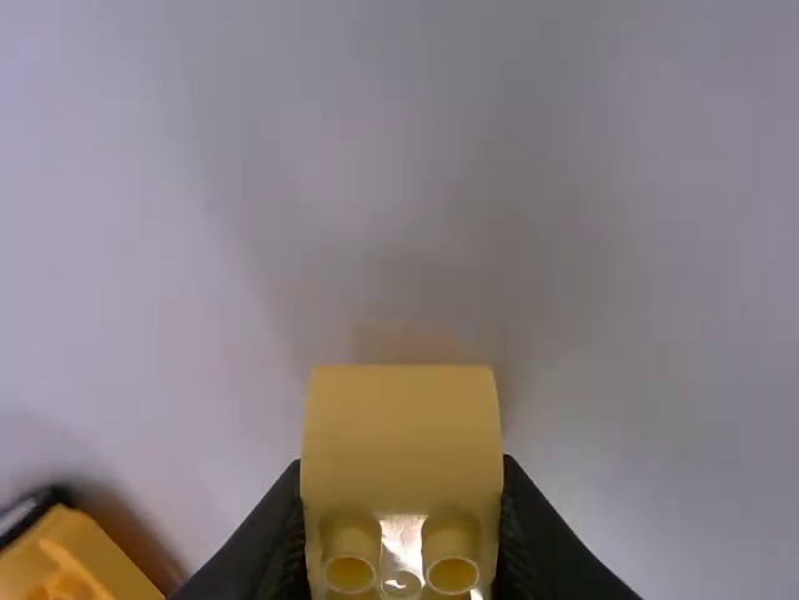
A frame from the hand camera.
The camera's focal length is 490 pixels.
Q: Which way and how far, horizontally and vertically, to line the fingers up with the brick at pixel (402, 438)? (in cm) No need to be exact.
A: left 0 cm, up 2 cm
